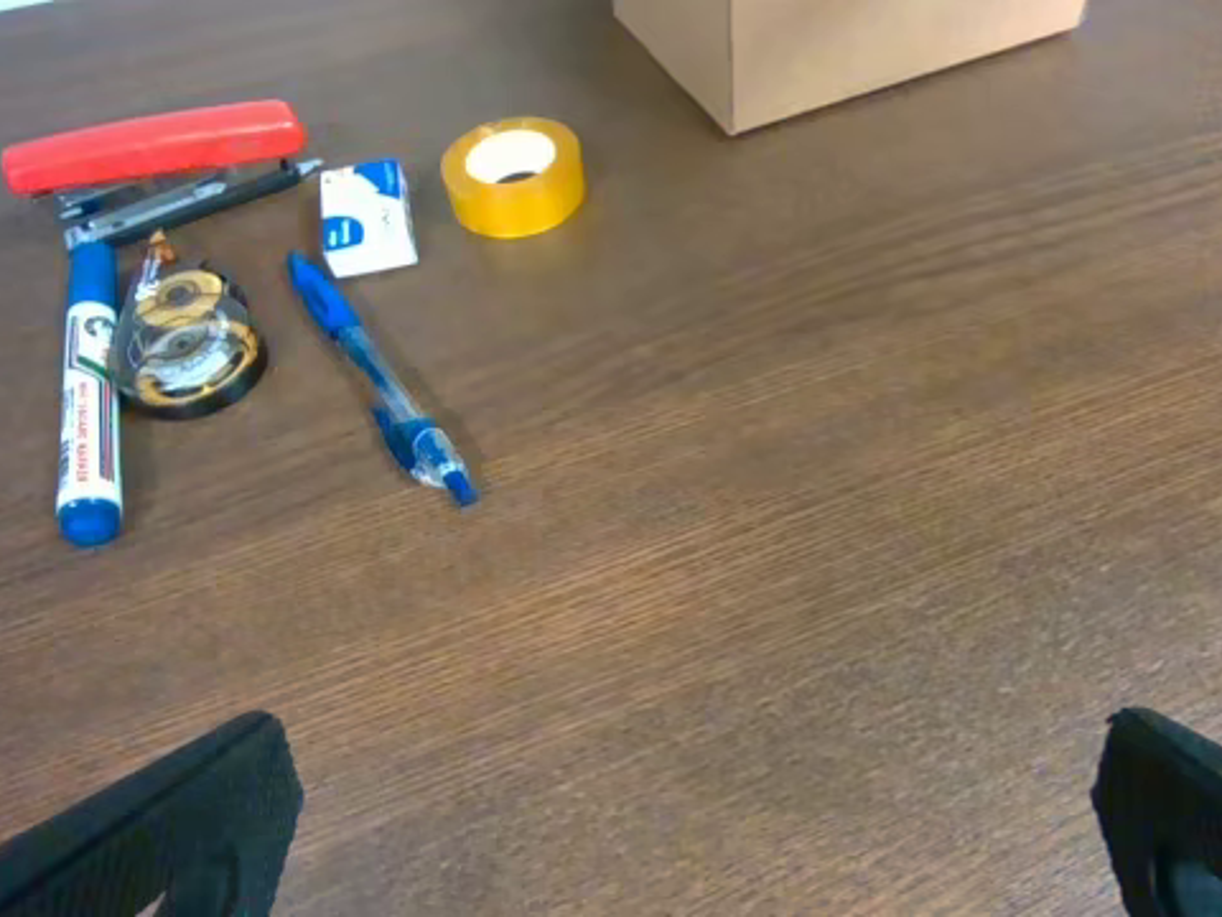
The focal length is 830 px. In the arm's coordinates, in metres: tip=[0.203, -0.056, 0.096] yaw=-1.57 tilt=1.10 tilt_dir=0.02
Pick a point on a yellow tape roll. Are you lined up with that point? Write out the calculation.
Yellow tape roll: at (515, 179)
Spot straight below the gripper: (721, 909)
Offset right in the picture ~ -0.078 m
Offset up in the picture ~ 0.250 m
Picture right, in the arm's axes = (cos(yaw), sin(yaw)) = (cos(-1.57), sin(-1.57)) = (0.001, -1.000)
Picture up, in the arm's axes = (-sin(yaw), cos(yaw)) = (1.000, 0.001)
Move = offset right * picture right + offset up * picture up = -0.078 * (0.001, -1.000) + 0.250 * (1.000, 0.001) = (0.250, 0.078) m
Goal = tip + move = (0.203, -0.056) + (0.250, 0.078) = (0.453, 0.022) m
Distance to move = sqrt(0.250**2 + 0.078**2) = 0.262 m
Lined up (within 0.02 m)? 0.262 >= 0.02, so no
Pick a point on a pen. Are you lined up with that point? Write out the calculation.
Pen: at (418, 444)
Spot straight below the gripper: (721, 909)
Offset right in the picture ~ -0.092 m
Offset up in the picture ~ 0.126 m
Picture right, in the arm's axes = (cos(yaw), sin(yaw)) = (cos(-1.57), sin(-1.57)) = (0.001, -1.000)
Picture up, in the arm's axes = (-sin(yaw), cos(yaw)) = (1.000, 0.001)
Move = offset right * picture right + offset up * picture up = -0.092 * (0.001, -1.000) + 0.126 * (1.000, 0.001) = (0.126, 0.092) m
Goal = tip + move = (0.203, -0.056) + (0.126, 0.092) = (0.329, 0.036) m
Distance to move = sqrt(0.126**2 + 0.092**2) = 0.156 m
Lined up (within 0.02 m)? 0.156 >= 0.02, so no
